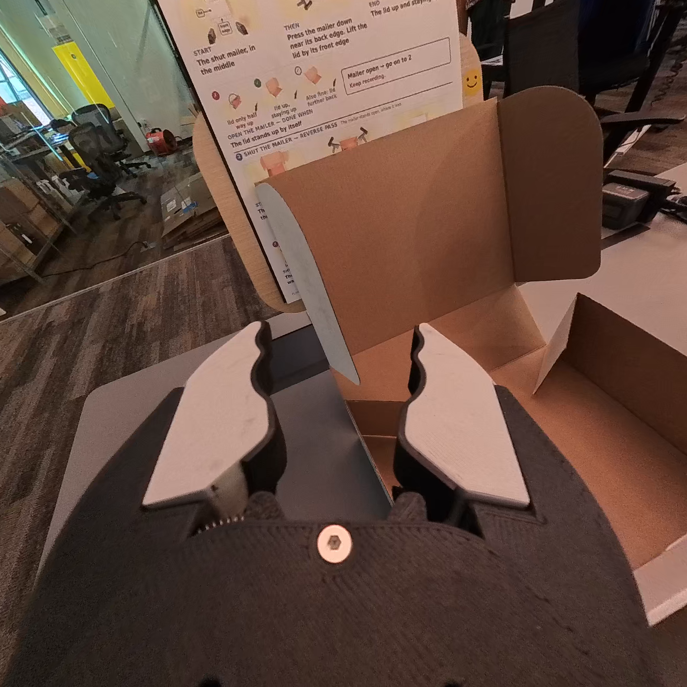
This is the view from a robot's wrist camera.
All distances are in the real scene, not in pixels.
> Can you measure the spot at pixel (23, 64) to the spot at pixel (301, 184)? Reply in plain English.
Approximately 684.8 cm.
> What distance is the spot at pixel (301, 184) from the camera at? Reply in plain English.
Estimated at 31.4 cm.
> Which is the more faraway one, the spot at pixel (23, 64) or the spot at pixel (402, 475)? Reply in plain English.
Probably the spot at pixel (23, 64).
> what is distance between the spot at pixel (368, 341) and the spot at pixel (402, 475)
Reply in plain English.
Close to 32.3 cm.
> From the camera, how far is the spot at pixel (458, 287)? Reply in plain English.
The depth is 40.6 cm.
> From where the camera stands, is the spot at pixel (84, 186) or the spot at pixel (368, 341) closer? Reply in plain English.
The spot at pixel (368, 341) is closer.
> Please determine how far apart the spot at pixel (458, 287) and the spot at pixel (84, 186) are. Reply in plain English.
I get 485.9 cm.
